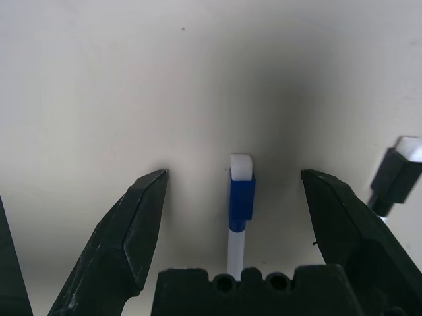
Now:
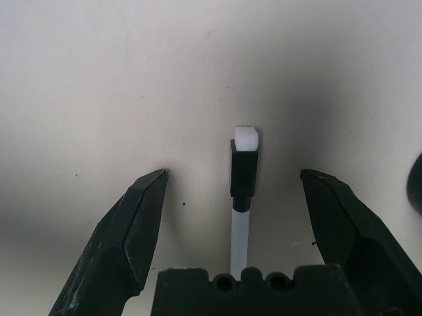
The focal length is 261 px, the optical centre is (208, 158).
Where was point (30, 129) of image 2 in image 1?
[203, 123]
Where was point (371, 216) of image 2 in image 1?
on the gripper
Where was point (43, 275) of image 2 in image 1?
[156, 264]
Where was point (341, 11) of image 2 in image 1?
out of view
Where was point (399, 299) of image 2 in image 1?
on the gripper
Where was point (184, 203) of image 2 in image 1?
hidden
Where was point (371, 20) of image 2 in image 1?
out of view
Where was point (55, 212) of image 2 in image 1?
[194, 206]
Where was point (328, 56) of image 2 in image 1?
out of view
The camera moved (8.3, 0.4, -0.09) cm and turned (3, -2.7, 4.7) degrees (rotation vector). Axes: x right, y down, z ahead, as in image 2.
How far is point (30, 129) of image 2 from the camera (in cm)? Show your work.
Same point in image 1: (203, 123)
Lens distortion: small
Corrected for the turn = (203, 123) rotated by (-3, 2.7, -4.7) degrees = (213, 137)
Disparity in x = 213 - 30 = 183 px
Pixels from centre = 213 - 208 = 5 px
Depth = (focal length · move right - pixels from centre · move ahead) / disparity = (261 · 8.3 - 5 · (-0.09)) / 183 = (2166.3 - (-0.45)) / 183 = 2166.75 / 183 = 11.8 cm
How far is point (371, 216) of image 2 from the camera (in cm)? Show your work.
Same point in image 1: it moves with the camera, so can't triangulate
Depth ≈ 8.3 cm
